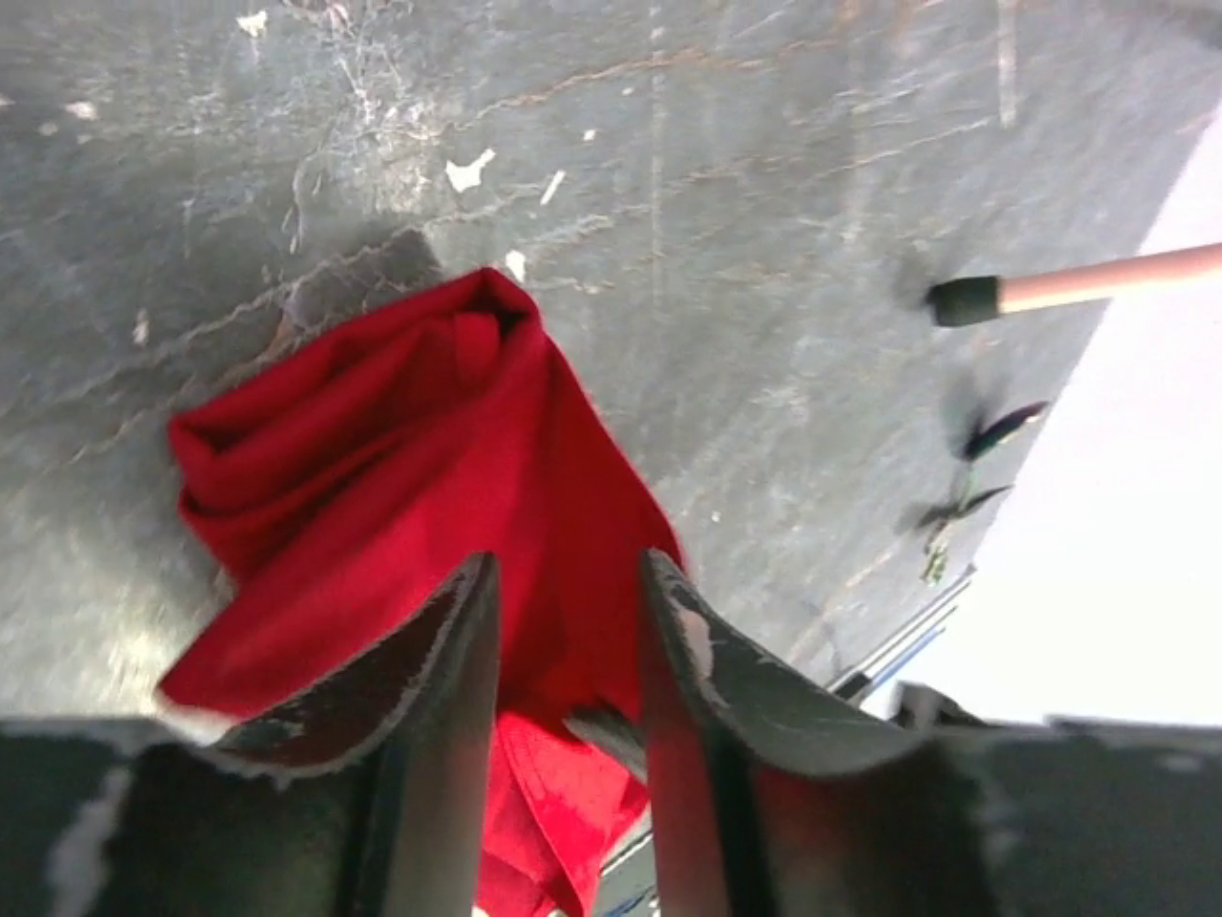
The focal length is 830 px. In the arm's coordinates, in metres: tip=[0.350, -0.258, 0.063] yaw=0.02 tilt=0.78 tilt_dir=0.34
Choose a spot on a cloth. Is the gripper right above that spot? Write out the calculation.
Cloth: pixel (411, 449)
Spot straight below the gripper: (485, 505)
Error right in the image ≈ -0.011 m
Error up in the image ≈ 0.016 m
Image right, in the arm's axes = (cos(yaw), sin(yaw)) = (cos(0.02), sin(0.02)) = (1.000, 0.020)
Image up, in the arm's axes = (-sin(yaw), cos(yaw)) = (-0.020, 1.000)
Move = error right * image right + error up * image up = -0.011 * (1.000, 0.020) + 0.016 * (-0.020, 1.000) = (-0.011, 0.016) m
Goal = tip + move = (0.350, -0.258) + (-0.011, 0.016) = (0.339, -0.242) m
Length of the move = sqrt((-0.011)^2 + 0.016^2) = 0.019 m
Lined up (within 0.02 m)? 0.019 < 0.02, so yes
